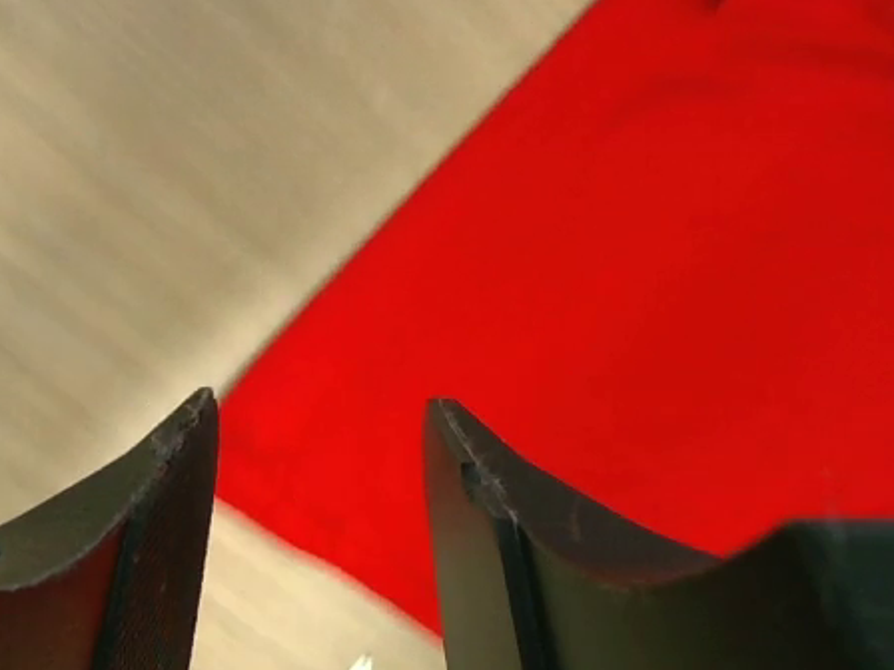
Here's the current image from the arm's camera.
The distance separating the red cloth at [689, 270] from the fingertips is 25.2 cm.
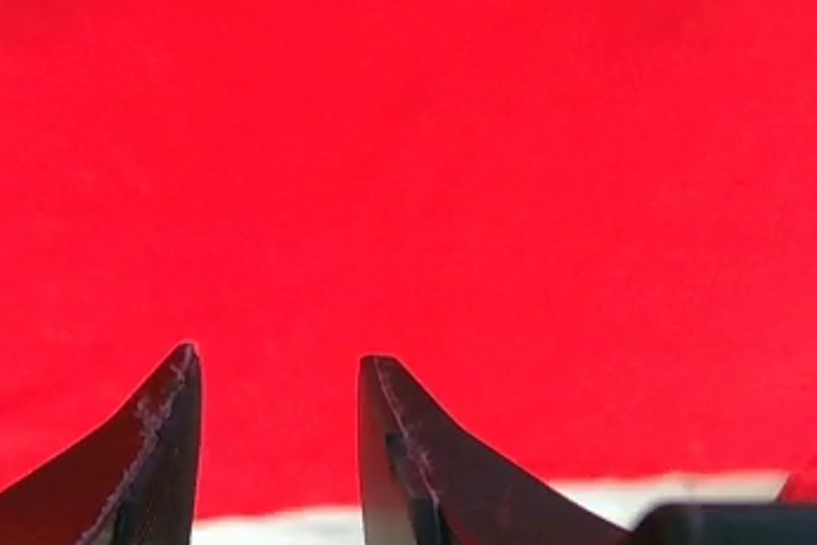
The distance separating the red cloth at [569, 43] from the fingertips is 13.1 cm.
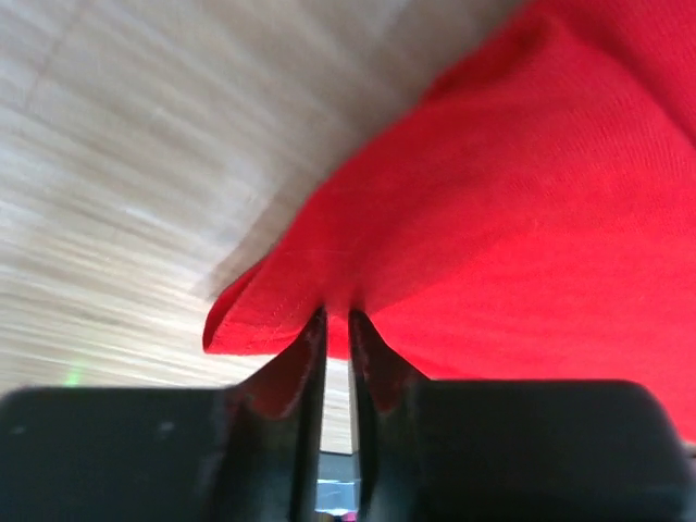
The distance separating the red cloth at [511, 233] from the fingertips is 6.5 cm.
